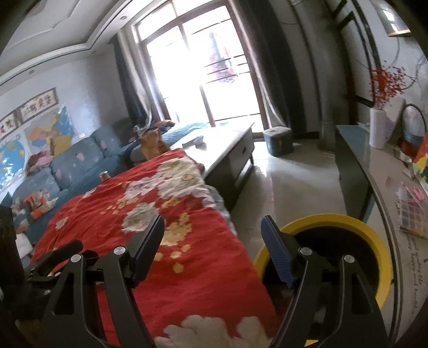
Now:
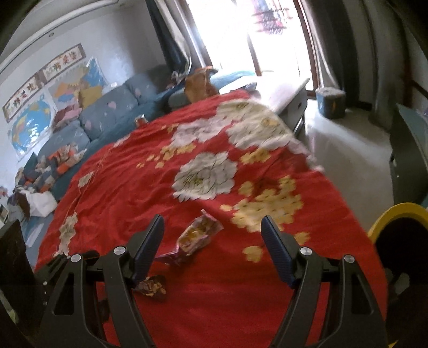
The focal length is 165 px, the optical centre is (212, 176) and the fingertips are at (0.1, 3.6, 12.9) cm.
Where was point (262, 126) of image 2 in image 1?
[181, 181]
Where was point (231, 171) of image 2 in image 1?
[155, 214]
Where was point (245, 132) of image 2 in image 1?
[169, 186]
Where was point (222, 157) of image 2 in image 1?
[151, 205]
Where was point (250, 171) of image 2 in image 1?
[165, 212]
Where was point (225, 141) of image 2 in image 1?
[155, 194]
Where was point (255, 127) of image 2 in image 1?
[176, 182]
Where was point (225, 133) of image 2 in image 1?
[157, 188]
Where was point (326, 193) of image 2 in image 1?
[210, 220]
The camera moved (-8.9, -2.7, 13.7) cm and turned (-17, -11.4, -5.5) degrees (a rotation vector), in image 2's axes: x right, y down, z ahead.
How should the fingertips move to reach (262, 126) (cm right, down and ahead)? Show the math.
Same point in image 1: (181, 181)
Lens distortion: too large to triangulate
Depth ≈ 29.9 cm
Right of the camera ≈ 9.7 cm
Down from the camera ≈ -9.7 cm
From the fingertips = (right, down, depth) − fingertips = (9.7, -9.7, 29.9) − (0.1, 3.6, 12.9) = (9.6, -13.3, 17.0) cm
Would closing now pinch that exact spot? no
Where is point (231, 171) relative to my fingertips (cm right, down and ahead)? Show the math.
Same point in image 1: (155, 214)
Lens distortion: too large to triangulate
Depth ≈ 24.8 cm
Right of the camera = (x − centre x) × depth / focal length = (231 − 212) × 24.8 / 165 = 2.9 cm
Down from the camera = (y − centre y) × depth / focal length = (171 − 176) × 24.8 / 165 = -0.8 cm
From the fingertips = (right, down, depth) − fingertips = (2.9, -0.8, 24.8) − (0.1, 3.6, 12.9) = (2.8, -4.4, 11.9) cm
Would closing now pinch that exact spot? no
